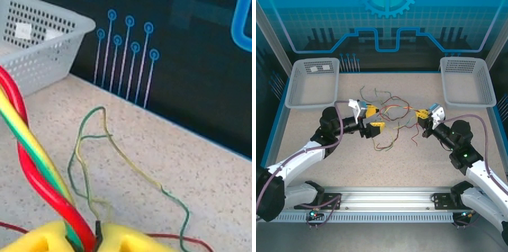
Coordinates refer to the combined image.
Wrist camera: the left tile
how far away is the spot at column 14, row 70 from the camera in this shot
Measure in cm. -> 61.1 centimeters
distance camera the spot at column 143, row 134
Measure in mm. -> 654 millimeters
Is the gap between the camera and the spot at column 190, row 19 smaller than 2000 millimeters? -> yep
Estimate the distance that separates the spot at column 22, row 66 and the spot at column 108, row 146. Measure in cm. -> 16.9 centimeters
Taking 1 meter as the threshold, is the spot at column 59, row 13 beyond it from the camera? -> nope
